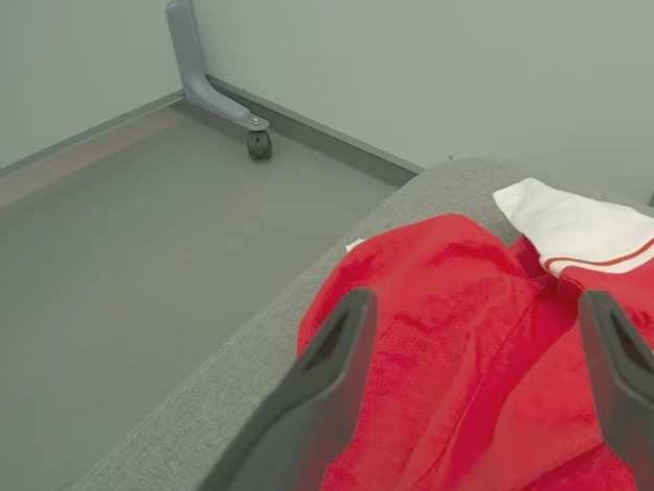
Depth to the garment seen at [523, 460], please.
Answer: 5.5 in, roughly.
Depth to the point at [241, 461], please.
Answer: 2.8 in, roughly.
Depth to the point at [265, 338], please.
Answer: 11.0 in, roughly.
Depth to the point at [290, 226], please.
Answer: 35.2 in, roughly.
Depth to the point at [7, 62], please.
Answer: 32.4 in, roughly.
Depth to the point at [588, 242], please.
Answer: 8.6 in, roughly.
